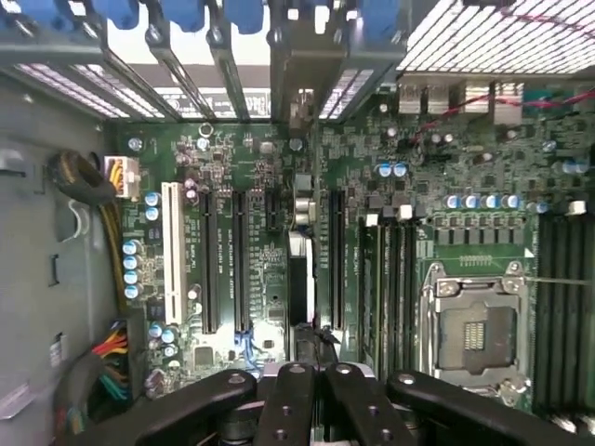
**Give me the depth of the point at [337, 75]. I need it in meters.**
The point at [337, 75] is at a depth of 0.15 m.

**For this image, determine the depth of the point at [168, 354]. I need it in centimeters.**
From the lens, the point at [168, 354] is about 23 cm away.

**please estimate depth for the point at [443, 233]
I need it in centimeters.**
In camera coordinates, the point at [443, 233] has a depth of 24 cm.

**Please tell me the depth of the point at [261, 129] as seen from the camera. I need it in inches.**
From where the picture was taken, the point at [261, 129] is about 9 in away.

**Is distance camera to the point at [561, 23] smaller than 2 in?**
No

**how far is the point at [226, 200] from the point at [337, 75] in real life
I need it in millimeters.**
Taking depth into account, the point at [337, 75] and the point at [226, 200] are 113 mm apart.

